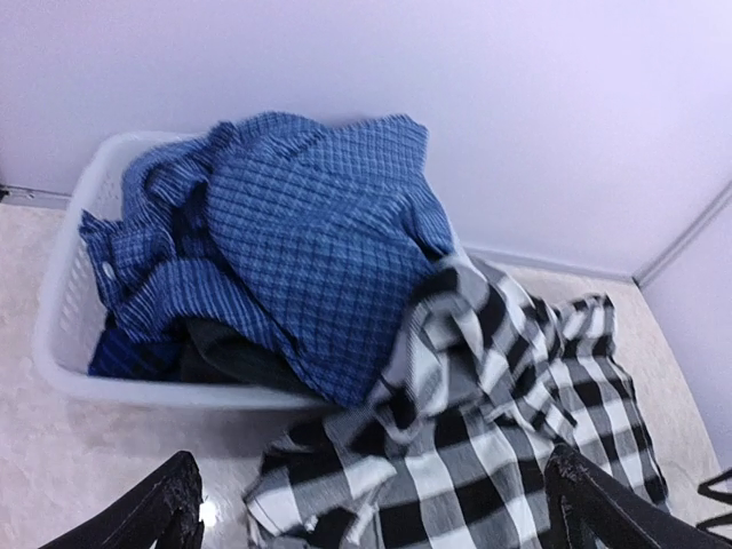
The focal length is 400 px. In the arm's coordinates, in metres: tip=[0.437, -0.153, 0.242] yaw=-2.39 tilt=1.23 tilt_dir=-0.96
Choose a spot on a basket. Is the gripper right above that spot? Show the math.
Basket: pixel (72, 313)
Going straight down, the gripper lands at: (267, 536)
Offset right in the picture ≈ -0.158 m
Offset up in the picture ≈ 0.106 m
Picture right, in the arm's axes = (cos(yaw), sin(yaw)) = (cos(-2.39), sin(-2.39)) = (-0.731, -0.683)
Picture up, in the arm's axes = (-sin(yaw), cos(yaw)) = (0.683, -0.731)
Move = offset right × picture right + offset up × picture up = -0.158 × (-0.731, -0.683) + 0.106 × (0.683, -0.731) = (0.188, 0.030) m
Goal = tip + move = (0.437, -0.153) + (0.188, 0.030) = (0.625, -0.123) m
Distance to move = √(0.188² + 0.030²) = 0.190 m
Lined up (within 0.02 m)? 0.190 ≥ 0.02, so no
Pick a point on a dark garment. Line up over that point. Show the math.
Dark garment: pixel (220, 355)
Going straight down, the gripper lands at: (267, 536)
Offset right in the picture ≈ -0.048 m
Offset up in the picture ≈ 0.083 m
Picture right, in the arm's axes = (cos(yaw), sin(yaw)) = (cos(-2.39), sin(-2.39)) = (-0.731, -0.683)
Picture up, in the arm's axes = (-sin(yaw), cos(yaw)) = (0.683, -0.731)
Move = offset right × picture right + offset up × picture up = -0.048 × (-0.731, -0.683) + 0.083 × (0.683, -0.731) = (0.092, -0.028) m
Goal = tip + move = (0.437, -0.153) + (0.092, -0.028) = (0.529, -0.181) m
Distance to move = √(0.092² + (-0.028)²) = 0.096 m
Already lined up (within 0.02 m)? 0.096 ≥ 0.02, so no
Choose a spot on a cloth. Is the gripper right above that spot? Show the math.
Cloth: pixel (499, 376)
Going straight down, the gripper lands at: (267, 536)
Offset right in the picture ≈ 0.148 m
Offset up in the picture ≈ 0.110 m
Picture right, in the arm's axes = (cos(yaw), sin(yaw)) = (cos(-2.39), sin(-2.39)) = (-0.731, -0.683)
Picture up, in the arm's axes = (-sin(yaw), cos(yaw)) = (0.683, -0.731)
Move = offset right × picture right + offset up × picture up = 0.148 × (-0.731, -0.683) + 0.110 × (0.683, -0.731) = (-0.033, -0.181) m
Goal = tip + move = (0.437, -0.153) + (-0.033, -0.181) = (0.404, -0.334) m
Distance to move = √((-0.033)² + (-0.181)²) = 0.184 m
Lined up (within 0.02 m)? 0.184 ≥ 0.02, so no
